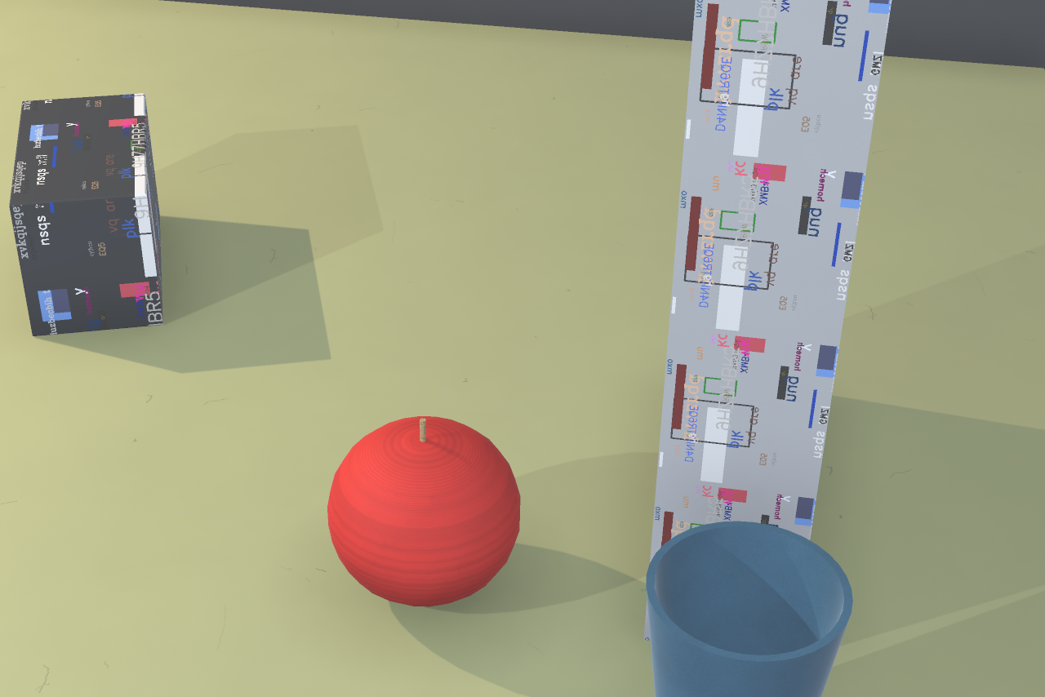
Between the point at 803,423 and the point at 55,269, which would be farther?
the point at 55,269

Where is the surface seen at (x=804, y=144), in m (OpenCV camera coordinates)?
(0.093, -0.068, 0.545)

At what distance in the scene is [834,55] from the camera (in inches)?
20.72

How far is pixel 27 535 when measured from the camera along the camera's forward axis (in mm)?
728

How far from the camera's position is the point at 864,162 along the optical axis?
0.545 metres

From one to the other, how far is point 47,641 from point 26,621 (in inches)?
0.63

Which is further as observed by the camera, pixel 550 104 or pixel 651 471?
pixel 550 104

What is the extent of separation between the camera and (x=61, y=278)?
843 mm

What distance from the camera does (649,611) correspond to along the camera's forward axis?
57.7 centimetres

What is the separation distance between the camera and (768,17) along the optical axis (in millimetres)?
523

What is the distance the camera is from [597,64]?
3.782ft

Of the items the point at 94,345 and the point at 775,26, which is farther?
the point at 94,345

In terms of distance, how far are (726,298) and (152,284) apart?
379mm

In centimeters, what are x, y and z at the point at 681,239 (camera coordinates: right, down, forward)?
(5.5, -3.8, 57.3)

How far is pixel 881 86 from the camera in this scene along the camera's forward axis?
113.2 centimetres

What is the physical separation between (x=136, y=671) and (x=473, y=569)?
0.141 m

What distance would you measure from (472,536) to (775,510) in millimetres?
120
